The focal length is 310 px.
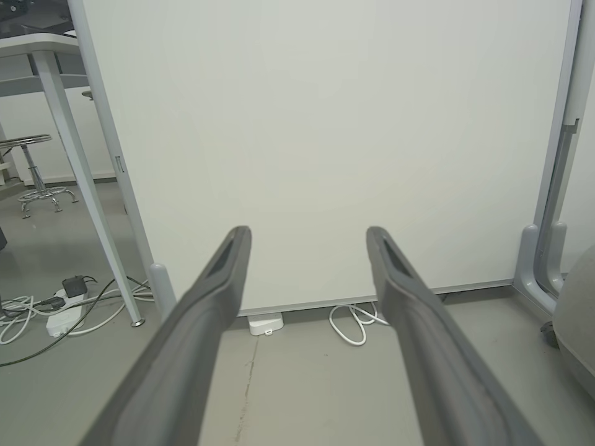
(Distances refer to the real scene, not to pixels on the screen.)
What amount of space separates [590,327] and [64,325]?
51.86 inches

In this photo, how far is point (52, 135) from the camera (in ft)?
9.839

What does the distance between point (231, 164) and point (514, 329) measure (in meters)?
0.813

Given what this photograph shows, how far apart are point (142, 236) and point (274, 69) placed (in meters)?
0.490

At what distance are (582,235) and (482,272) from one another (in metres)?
0.288

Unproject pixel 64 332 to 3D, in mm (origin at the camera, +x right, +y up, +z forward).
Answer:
(-700, -331, 944)

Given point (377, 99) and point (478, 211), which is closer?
point (377, 99)

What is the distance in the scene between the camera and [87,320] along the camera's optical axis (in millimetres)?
1004

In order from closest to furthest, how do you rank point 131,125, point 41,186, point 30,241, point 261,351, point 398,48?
1. point 398,48
2. point 131,125
3. point 261,351
4. point 30,241
5. point 41,186

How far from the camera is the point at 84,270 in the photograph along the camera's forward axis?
134.4 cm

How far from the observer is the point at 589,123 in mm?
630

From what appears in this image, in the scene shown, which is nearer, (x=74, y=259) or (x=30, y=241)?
(x=74, y=259)

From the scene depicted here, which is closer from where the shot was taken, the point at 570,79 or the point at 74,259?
the point at 570,79

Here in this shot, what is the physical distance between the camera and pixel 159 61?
1.947 feet

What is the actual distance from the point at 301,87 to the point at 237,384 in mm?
670

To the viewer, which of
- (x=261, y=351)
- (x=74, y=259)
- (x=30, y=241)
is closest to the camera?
(x=261, y=351)

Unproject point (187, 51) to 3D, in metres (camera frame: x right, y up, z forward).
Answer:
(-0.213, 0.334, 0.586)

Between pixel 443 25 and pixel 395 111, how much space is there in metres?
0.184

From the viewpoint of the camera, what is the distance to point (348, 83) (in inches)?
23.87

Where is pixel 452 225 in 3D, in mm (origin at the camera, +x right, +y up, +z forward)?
(390, -5, 733)

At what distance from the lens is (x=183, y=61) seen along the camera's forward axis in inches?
23.36

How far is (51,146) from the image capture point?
3.087 meters

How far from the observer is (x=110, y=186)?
2752 mm
